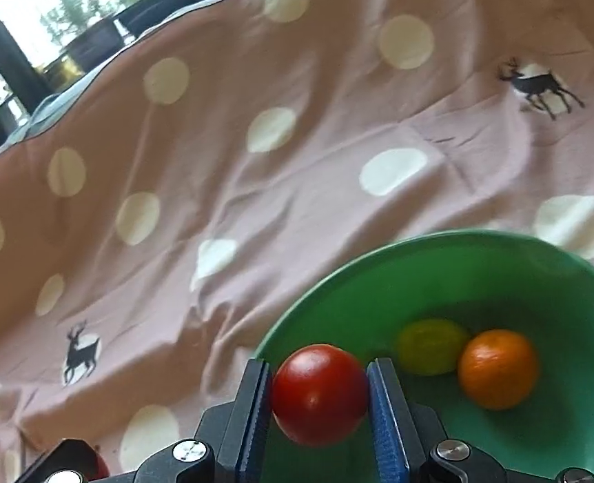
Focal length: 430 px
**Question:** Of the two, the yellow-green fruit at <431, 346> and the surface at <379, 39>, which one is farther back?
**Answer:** surface at <379, 39>

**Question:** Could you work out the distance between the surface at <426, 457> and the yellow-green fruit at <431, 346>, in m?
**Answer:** 0.165

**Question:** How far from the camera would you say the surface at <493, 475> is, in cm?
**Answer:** 6.8

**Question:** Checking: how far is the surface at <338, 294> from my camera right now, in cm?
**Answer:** 24.0

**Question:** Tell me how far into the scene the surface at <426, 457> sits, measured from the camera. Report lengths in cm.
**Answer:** 7.8

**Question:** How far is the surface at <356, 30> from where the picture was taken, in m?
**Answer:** 0.484

